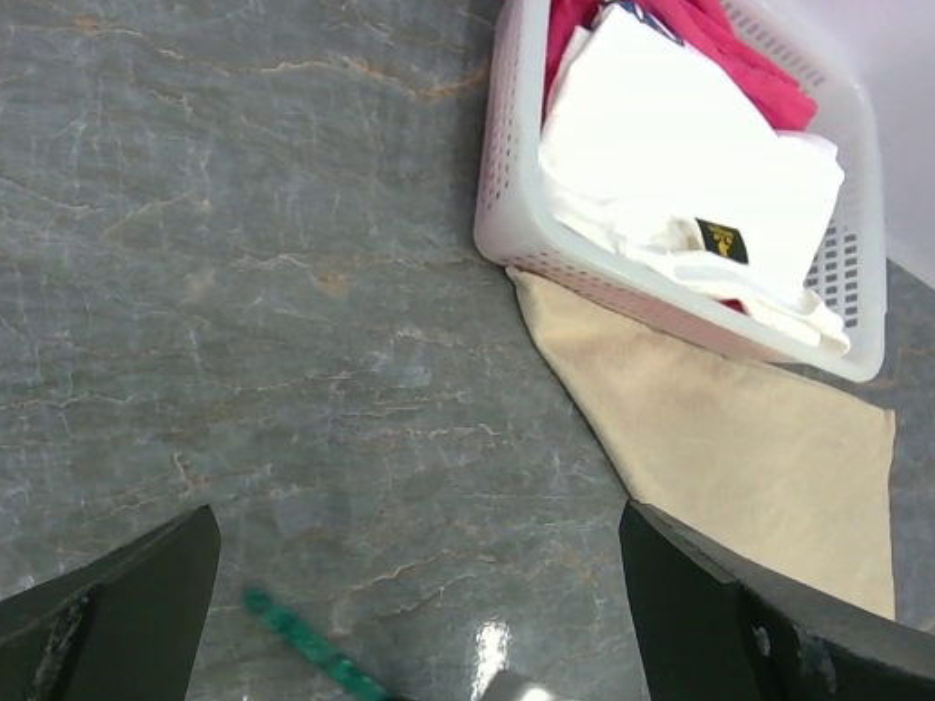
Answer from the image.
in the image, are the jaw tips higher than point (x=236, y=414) no
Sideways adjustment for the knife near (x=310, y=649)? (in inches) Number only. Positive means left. 2.3
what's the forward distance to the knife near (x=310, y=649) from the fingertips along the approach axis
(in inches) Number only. 2.9
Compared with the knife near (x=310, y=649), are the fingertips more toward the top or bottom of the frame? top
